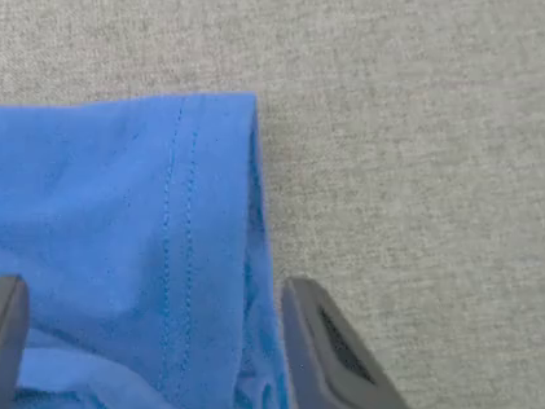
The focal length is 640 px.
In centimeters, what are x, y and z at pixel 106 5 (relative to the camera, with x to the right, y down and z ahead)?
(-4.9, -5.9, 18.5)

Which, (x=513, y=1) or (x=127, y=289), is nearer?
(x=127, y=289)

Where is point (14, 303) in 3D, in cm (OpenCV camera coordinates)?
(-4.0, 1.5, 9.3)

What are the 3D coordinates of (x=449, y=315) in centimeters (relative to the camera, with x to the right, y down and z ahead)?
(4.1, 2.6, 16.1)

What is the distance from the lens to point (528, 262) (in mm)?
166

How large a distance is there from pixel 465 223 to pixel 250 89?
6.5 cm

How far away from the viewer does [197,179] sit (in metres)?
0.15

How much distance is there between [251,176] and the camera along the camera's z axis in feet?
0.52

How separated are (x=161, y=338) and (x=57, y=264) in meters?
0.03

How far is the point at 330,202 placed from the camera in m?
0.17

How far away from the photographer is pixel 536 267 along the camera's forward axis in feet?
0.54

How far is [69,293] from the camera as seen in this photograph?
14.4 centimetres

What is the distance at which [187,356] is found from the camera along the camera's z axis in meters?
0.14

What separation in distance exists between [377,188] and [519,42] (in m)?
0.06

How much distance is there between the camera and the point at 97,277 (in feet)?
0.48

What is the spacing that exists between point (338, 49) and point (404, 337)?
0.258 ft

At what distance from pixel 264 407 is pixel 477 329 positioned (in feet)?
0.18

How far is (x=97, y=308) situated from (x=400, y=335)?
72mm

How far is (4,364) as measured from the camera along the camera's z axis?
86 mm

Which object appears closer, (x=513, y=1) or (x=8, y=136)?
(x=8, y=136)
